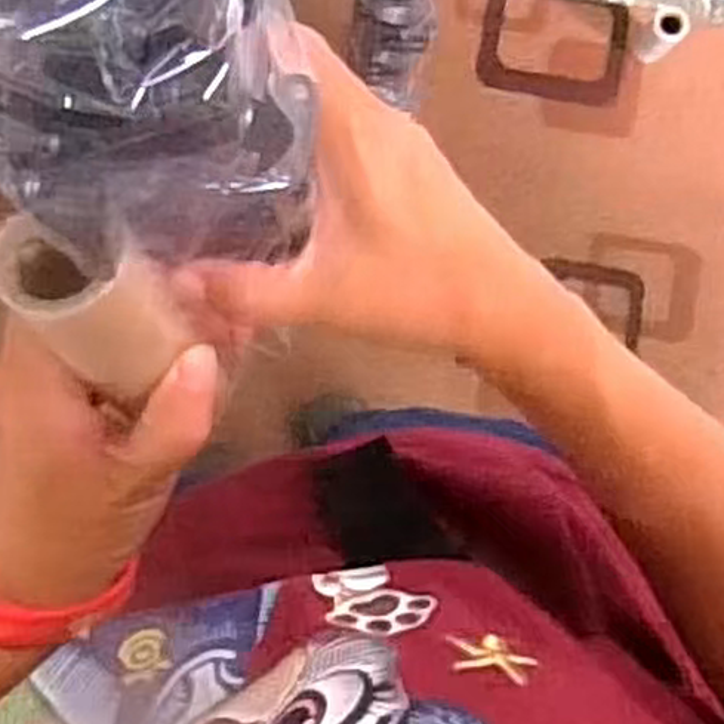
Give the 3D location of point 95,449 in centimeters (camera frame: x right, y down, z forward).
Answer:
(-7.7, 2.5, 32.3)

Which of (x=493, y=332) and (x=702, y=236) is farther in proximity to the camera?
(x=702, y=236)

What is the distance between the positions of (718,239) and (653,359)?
0.17 meters

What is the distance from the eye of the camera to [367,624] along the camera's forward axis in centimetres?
27.9

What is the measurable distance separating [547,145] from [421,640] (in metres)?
1.10

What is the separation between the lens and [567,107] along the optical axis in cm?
129.2

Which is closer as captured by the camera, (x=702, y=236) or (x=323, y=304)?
(x=323, y=304)

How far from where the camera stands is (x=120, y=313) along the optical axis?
0.948 feet

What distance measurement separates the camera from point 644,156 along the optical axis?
1297mm

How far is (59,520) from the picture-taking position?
1.079ft

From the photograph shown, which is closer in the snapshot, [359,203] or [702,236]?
[359,203]

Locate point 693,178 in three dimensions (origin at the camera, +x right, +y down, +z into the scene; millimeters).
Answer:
(407, -225, 1299)

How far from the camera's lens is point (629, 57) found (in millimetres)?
1286

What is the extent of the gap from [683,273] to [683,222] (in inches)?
2.55

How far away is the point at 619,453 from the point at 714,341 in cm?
98.5

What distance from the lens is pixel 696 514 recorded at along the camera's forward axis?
32.4cm

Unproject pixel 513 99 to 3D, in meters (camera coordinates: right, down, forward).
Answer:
(0.183, -0.318, 1.293)

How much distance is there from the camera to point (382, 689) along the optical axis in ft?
0.80

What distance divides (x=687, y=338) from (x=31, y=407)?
106.1 cm

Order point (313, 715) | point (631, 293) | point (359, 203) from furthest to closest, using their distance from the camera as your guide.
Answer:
point (631, 293), point (359, 203), point (313, 715)

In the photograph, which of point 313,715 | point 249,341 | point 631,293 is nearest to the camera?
point 313,715

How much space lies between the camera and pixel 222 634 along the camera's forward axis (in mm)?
289

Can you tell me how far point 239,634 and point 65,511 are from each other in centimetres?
7.3
